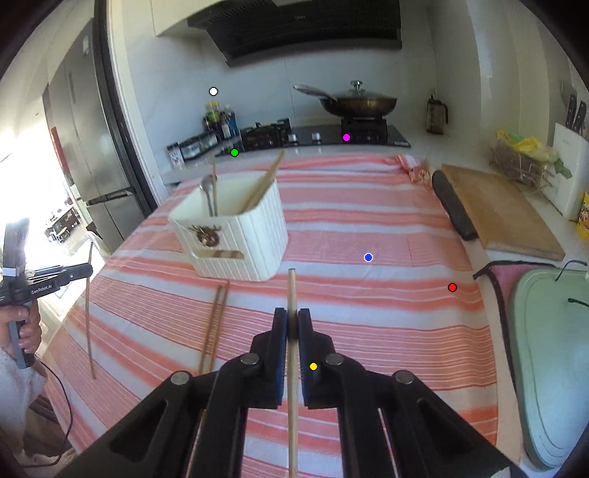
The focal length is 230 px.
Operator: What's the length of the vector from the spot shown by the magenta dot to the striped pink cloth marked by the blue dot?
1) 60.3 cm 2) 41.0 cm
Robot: 1
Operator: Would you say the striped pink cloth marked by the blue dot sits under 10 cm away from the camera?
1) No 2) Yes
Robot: 1
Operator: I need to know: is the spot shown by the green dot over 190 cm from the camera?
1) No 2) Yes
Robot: 1
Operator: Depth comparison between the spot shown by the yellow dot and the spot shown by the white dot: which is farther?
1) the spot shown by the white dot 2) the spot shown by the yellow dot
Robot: 1
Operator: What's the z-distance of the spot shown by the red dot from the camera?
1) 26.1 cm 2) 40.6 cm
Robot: 1
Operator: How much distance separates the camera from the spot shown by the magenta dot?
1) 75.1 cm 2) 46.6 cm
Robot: 1
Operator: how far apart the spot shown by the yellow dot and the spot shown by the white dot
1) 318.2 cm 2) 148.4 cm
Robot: 2
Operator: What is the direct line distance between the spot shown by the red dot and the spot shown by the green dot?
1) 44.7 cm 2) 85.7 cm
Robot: 2
